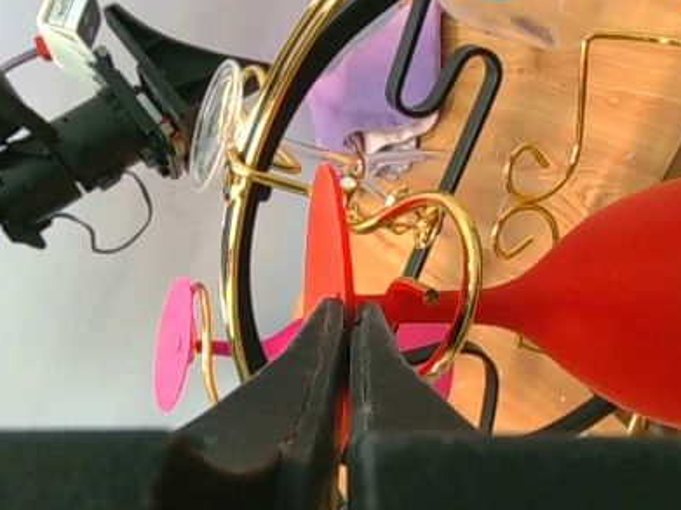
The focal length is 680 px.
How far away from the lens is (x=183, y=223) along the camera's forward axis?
861 millimetres

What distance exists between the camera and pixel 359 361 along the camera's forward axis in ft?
0.352

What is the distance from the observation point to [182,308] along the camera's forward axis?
15.32 inches

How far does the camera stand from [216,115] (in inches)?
14.26

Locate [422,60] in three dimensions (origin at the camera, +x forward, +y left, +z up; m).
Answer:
(0.665, -0.082, 0.195)

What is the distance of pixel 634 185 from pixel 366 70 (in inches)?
14.82

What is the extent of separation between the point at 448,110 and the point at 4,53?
0.468 m

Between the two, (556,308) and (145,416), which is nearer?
(556,308)

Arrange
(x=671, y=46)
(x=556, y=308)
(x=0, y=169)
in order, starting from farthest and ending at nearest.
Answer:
(x=0, y=169), (x=671, y=46), (x=556, y=308)

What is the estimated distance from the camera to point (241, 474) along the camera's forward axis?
4.4 centimetres

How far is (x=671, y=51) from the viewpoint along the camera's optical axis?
1.427 ft

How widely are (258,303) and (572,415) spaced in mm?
601

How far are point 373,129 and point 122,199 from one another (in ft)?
1.069

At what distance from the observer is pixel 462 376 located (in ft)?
1.853

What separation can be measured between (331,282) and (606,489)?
0.126m

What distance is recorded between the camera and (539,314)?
0.540 ft

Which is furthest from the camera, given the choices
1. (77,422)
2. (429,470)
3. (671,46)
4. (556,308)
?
(77,422)

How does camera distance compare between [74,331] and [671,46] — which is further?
[74,331]

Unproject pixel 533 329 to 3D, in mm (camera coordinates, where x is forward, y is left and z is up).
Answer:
(168, -49, -19)

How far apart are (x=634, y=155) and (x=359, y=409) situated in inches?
16.49

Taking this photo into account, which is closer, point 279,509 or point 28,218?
point 279,509

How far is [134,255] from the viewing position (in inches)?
33.61

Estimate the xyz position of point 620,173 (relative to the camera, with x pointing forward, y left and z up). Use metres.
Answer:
(0.455, -0.194, 0.057)
